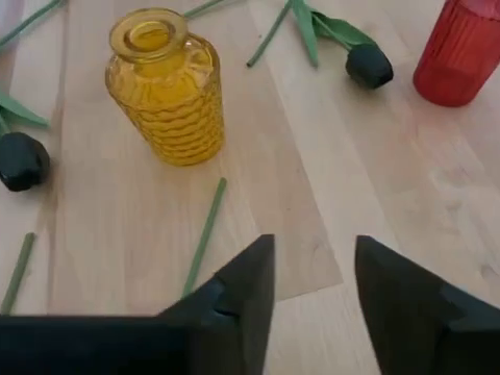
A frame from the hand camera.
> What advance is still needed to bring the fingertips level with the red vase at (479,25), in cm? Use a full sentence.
The forward distance from the fingertips along the approach axis to the red vase at (479,25) is 16.5 cm.
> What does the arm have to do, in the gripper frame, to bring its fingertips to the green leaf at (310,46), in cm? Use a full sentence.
In the tool frame, the offset from the fingertips to the green leaf at (310,46) is 1.3 cm to the right, 7.1 cm up and 26.1 cm forward.
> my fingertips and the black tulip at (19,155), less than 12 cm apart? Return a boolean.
false
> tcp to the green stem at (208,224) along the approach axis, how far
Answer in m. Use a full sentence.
In the pointing direction, the distance still to close between the jaws and the green stem at (208,224) is 0.123 m.
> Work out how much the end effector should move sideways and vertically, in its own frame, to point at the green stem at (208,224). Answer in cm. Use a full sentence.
The sideways and vertical offset from the gripper's axis to the green stem at (208,224) is 6.7 cm to the left and 5.3 cm down.
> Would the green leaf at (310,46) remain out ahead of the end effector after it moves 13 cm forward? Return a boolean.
true
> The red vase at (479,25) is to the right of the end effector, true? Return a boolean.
true
